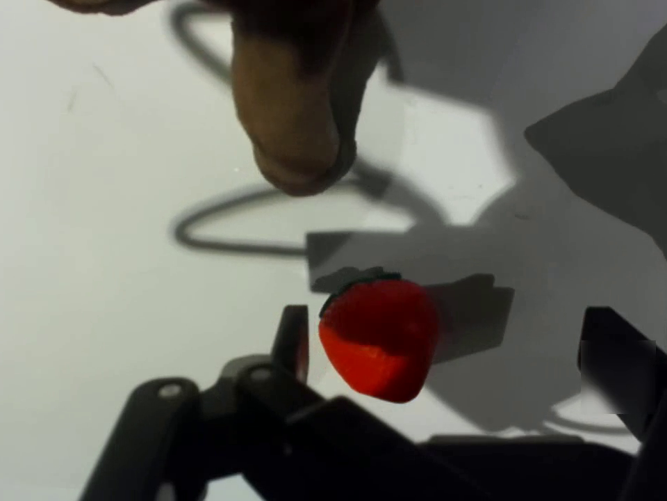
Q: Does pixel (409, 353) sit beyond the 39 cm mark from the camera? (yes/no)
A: no
